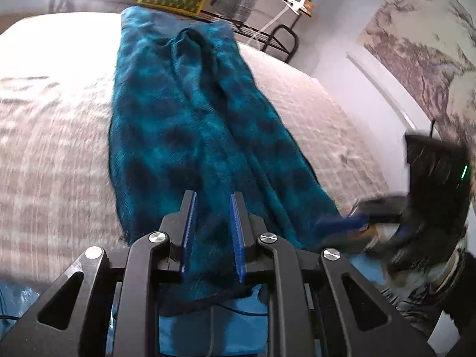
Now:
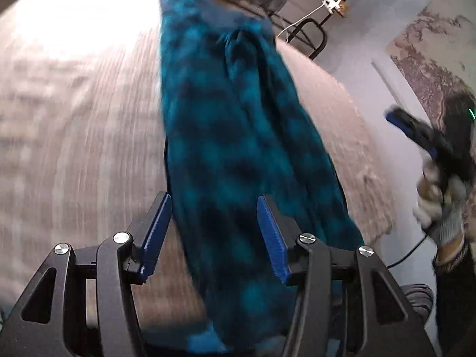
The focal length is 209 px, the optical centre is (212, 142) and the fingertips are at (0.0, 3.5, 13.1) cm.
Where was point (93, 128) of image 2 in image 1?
[57, 117]
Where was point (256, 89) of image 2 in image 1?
[197, 74]
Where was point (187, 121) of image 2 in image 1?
[127, 102]
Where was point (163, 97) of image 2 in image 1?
[114, 91]
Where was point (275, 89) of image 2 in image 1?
[220, 74]
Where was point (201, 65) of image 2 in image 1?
[147, 63]
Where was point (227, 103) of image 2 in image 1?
[167, 87]
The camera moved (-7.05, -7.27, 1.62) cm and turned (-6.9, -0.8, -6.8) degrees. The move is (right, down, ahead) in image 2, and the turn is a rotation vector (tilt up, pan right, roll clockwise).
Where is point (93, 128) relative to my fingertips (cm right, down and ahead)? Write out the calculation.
In image 1: (57, 117)
Lens distortion: too large to triangulate
Estimated depth ~ 21.4 cm
Right of the camera ~ -13.7 cm
Down from the camera ~ -1.6 cm
Offset = (right, down, depth) - fingertips = (-13.7, -1.6, 21.4) - (0.0, 3.5, 13.1) = (-13.7, -5.1, 8.3) cm
Would closing now pinch that exact spot? no
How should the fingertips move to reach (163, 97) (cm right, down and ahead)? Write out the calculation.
In image 1: (114, 91)
Lens distortion: too large to triangulate
Estimated depth ~ 26.8 cm
Right of the camera ~ -6.5 cm
Down from the camera ~ -5.9 cm
Offset = (right, down, depth) - fingertips = (-6.5, -5.9, 26.8) - (0.0, 3.5, 13.1) = (-6.5, -9.4, 13.7) cm
Would closing now pinch that exact spot? no
